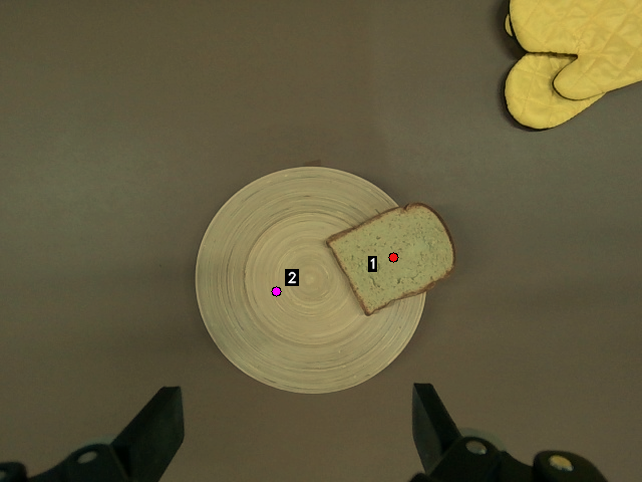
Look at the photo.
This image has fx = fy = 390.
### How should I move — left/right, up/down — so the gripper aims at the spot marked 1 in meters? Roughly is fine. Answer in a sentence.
The planar move that aligns the end effector with the spot marked 1 is 0.10 metres right and 0.02 metres up.

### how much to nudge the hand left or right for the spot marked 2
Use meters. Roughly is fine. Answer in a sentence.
The lateral shift required before the jaws line up with the spot marked 2 is 0.06 metres left.

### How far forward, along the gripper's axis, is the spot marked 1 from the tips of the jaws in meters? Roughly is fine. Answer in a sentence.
The remaining forward travel before the fingers are even with the spot marked 1 is 0.33 metres.

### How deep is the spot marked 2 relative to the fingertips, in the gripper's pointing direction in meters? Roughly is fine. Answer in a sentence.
For the fingertips to be even with the spot marked 2, the arm must advance 0.37 metres.

